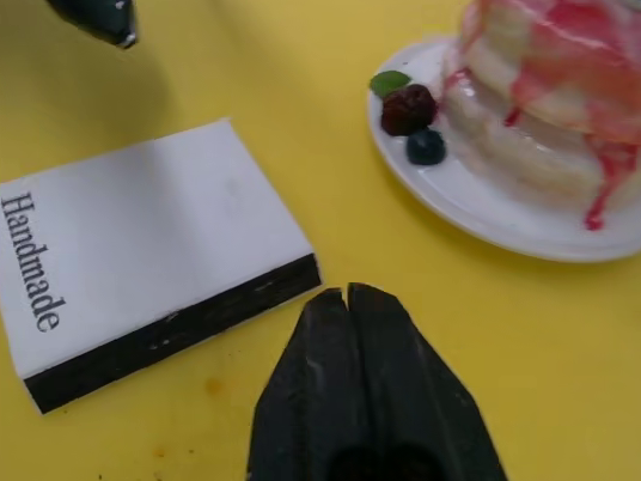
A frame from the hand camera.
closest between the surface at 164,376 and the surface at 226,153: The surface at 164,376
the surface at 382,174 depth from viewpoint: 17.6 cm
the surface at 73,226 → the surface at 0,162 length: 4.5 cm
